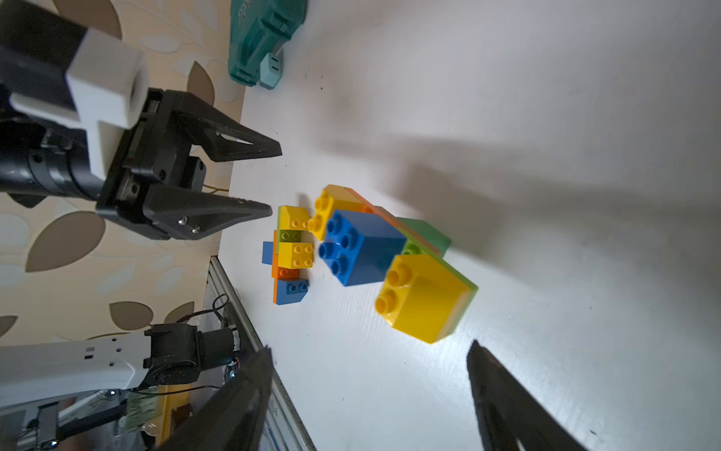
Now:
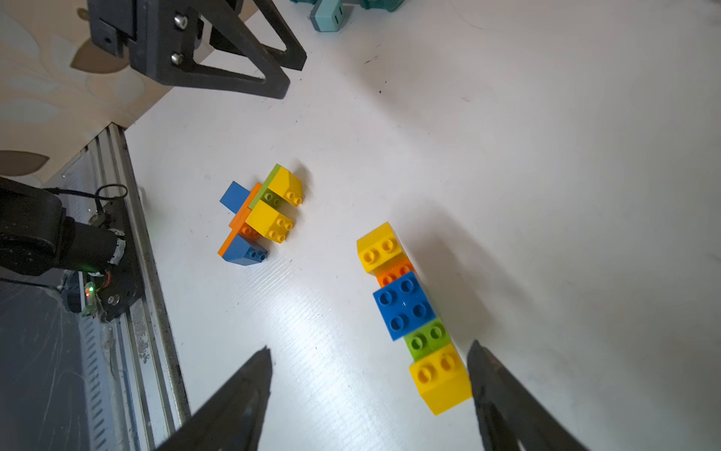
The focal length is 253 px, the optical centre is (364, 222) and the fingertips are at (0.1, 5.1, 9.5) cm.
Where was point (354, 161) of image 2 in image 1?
[328, 158]
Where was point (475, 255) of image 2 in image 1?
[453, 153]
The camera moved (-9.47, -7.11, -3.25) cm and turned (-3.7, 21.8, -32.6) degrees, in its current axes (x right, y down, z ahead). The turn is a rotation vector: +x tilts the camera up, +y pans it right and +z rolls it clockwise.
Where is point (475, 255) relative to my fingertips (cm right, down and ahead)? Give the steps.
Same point in image 1: (453, 153)
Lens distortion: small
With the camera's turn undone = (453, 153) rotated by (3.7, -21.8, 32.6) degrees = (384, 172)
Shift in x = 384 - 475 = -91 px
Pixels from centre = 384 - 364 = 20 px
Depth = (focal length · move right - pixels from centre · move ahead) / shift = (253 · (-9.47) - 20 · (-3.25)) / (-91) = (-2395.91 - (-65)) / (-91) = -2330.91 / (-91) = 25.6 cm
Right of the camera ≈ 11.3 cm
Down from the camera ≈ 3.1 cm
From the fingertips = (right, down, depth) - fingertips = (11.3, 3.1, 25.6) - (0.1, 5.1, 9.5) = (11.2, -2.0, 16.1) cm
Would the fingertips close on that exact spot? no
